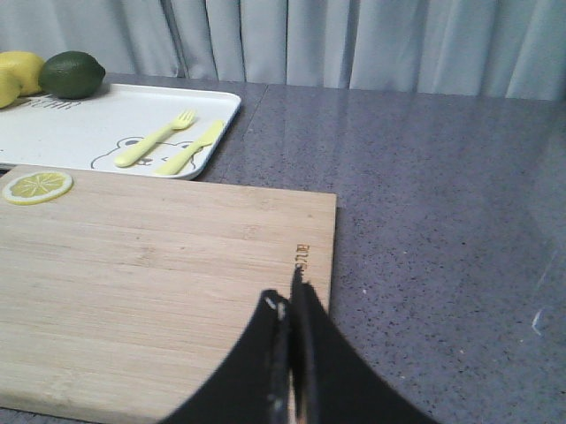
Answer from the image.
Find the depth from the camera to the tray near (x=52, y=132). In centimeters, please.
approximately 55.3 cm
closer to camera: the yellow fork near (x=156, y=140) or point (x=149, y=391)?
point (x=149, y=391)
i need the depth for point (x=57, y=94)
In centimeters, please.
approximately 64.4 cm
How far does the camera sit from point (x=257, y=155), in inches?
approximately 20.6 in
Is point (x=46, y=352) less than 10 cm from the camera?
nope
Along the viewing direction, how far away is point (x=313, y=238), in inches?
approximately 14.2 in
